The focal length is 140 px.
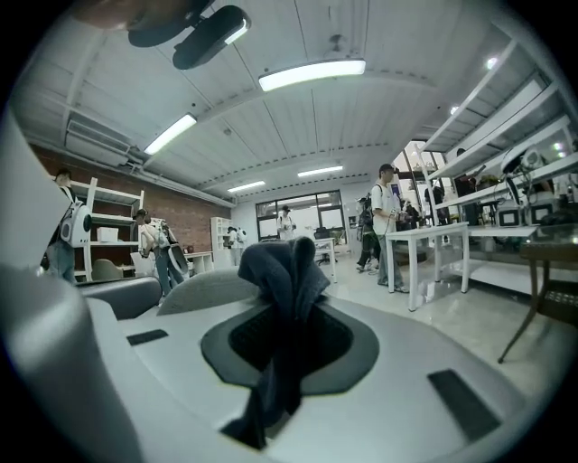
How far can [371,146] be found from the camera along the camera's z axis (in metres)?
2.892

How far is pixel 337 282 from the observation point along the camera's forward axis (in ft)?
7.384

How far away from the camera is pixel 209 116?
1471mm

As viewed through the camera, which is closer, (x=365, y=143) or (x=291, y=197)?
(x=365, y=143)

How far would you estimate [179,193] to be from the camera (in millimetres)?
3247

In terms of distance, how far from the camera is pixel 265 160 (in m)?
3.296

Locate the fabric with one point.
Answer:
(280,271)

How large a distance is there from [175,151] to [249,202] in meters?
3.260

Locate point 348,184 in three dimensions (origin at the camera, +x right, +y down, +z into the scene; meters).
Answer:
(2.043, -1.569, 4.709)

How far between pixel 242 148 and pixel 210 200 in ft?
8.187

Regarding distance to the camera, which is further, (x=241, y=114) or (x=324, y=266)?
(x=324, y=266)

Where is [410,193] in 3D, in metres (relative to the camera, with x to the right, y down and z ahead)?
(4.782, -1.395, 4.433)

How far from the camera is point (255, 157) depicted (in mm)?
3105

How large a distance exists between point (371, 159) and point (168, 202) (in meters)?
5.900

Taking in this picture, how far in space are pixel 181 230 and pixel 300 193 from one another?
4092 mm

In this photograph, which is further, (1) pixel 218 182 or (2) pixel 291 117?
(1) pixel 218 182

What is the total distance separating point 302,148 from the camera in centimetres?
297.7

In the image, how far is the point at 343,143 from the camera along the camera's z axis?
111.26 inches
